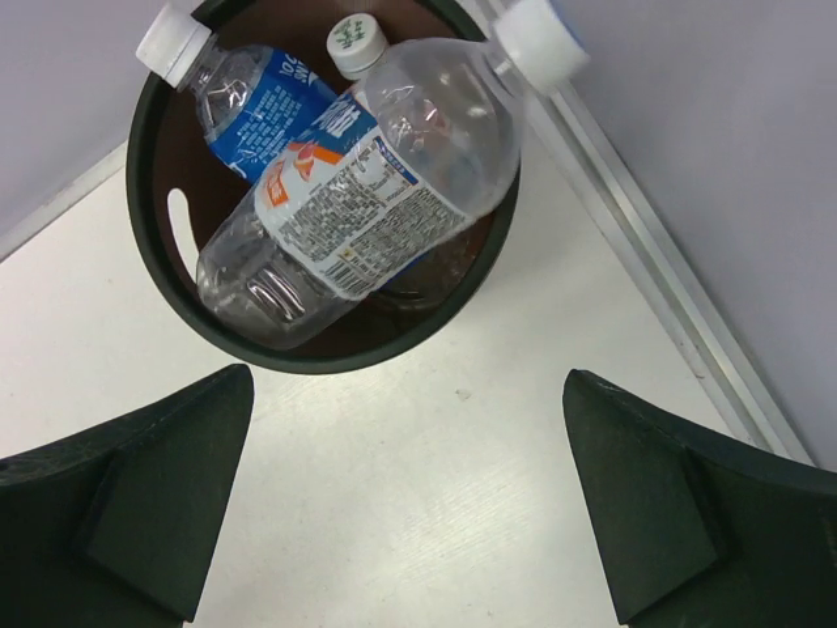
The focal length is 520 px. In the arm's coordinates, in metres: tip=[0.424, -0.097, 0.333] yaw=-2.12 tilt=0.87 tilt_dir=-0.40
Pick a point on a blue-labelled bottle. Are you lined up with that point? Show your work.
Blue-labelled bottle: at (255, 111)
Going straight down, the gripper lands at: (475, 330)
Error right in the image ≈ -0.084 m
Error up in the image ≈ 0.108 m
Image right, in the arm's axes = (cos(yaw), sin(yaw)) = (cos(-2.12), sin(-2.12)) = (-0.522, -0.853)
Image up, in the arm's axes = (-sin(yaw), cos(yaw)) = (0.853, -0.522)
Move = error right * image right + error up * image up = -0.084 * (-0.522, -0.853) + 0.108 * (0.853, -0.522) = (0.136, 0.015) m
New position = tip + move = (0.424, -0.097) + (0.136, 0.015) = (0.560, -0.082) m
Distance to move = sqrt(0.136^2 + 0.015^2) = 0.137 m
Lined up (within 0.02 m)? 0.137 >= 0.02, so no
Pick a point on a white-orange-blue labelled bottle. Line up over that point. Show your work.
White-orange-blue labelled bottle: at (353, 196)
Going straight down, the gripper lands at: (475, 330)
Error right in the image ≈ -0.028 m
Error up in the image ≈ 0.061 m
Image right, in the arm's axes = (cos(yaw), sin(yaw)) = (cos(-2.12), sin(-2.12)) = (-0.522, -0.853)
Image up, in the arm's axes = (-sin(yaw), cos(yaw)) = (0.853, -0.522)
Move = error right * image right + error up * image up = -0.028 * (-0.522, -0.853) + 0.061 * (0.853, -0.522) = (0.067, -0.008) m
New position = tip + move = (0.424, -0.097) + (0.067, -0.008) = (0.491, -0.105) m
Distance to move = sqrt(0.067^2 + (-0.008)^2) = 0.067 m
Lined up before moving (within 0.02 m)? 0.067 >= 0.02, so no
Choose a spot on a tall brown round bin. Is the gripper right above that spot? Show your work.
Tall brown round bin: at (147, 196)
Going straight down, the gripper lands at: (475, 330)
Error right in the image ≈ -0.149 m
Error up in the image ≈ 0.075 m
Image right, in the arm's axes = (cos(yaw), sin(yaw)) = (cos(-2.12), sin(-2.12)) = (-0.522, -0.853)
Image up, in the arm's axes = (-sin(yaw), cos(yaw)) = (0.853, -0.522)
Move = error right * image right + error up * image up = -0.149 * (-0.522, -0.853) + 0.075 * (0.853, -0.522) = (0.142, 0.088) m
New position = tip + move = (0.424, -0.097) + (0.142, 0.088) = (0.566, -0.009) m
Distance to move = sqrt(0.142^2 + 0.088^2) = 0.167 m
Lined up (within 0.02 m)? 0.167 >= 0.02, so no
